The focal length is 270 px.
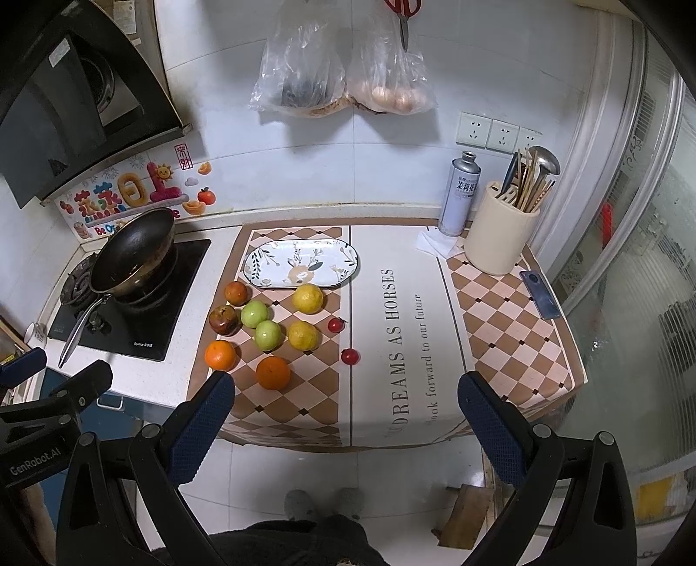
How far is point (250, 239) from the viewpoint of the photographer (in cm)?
72.8

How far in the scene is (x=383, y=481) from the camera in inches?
37.81

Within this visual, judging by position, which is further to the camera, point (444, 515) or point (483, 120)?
point (444, 515)

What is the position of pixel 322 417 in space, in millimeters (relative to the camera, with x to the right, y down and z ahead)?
(-41, 213, 435)

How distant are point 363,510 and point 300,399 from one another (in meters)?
0.86

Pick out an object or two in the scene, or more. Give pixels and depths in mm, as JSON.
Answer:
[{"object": "spray can", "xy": [461, 194], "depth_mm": 603}, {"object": "cream utensil holder", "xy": [500, 235], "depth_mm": 536}, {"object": "dark red apple", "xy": [224, 320], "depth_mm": 504}, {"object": "empty oval patterned plate", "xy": [300, 262], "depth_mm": 654}, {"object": "phone", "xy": [540, 294], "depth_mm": 572}]

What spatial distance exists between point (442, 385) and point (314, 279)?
0.36 m

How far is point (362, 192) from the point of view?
71.2 cm

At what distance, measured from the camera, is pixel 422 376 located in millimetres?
477

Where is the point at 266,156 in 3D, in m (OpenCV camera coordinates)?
(-0.209, -0.364, 0.611)

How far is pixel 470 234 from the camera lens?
25.10 inches

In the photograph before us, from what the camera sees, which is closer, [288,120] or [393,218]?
[288,120]

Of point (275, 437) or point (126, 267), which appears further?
point (126, 267)

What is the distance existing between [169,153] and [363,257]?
63.1 cm

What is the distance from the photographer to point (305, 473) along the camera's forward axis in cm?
99.1

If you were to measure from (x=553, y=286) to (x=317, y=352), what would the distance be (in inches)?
32.04

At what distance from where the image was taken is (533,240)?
0.70 metres

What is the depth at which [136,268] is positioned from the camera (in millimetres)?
599
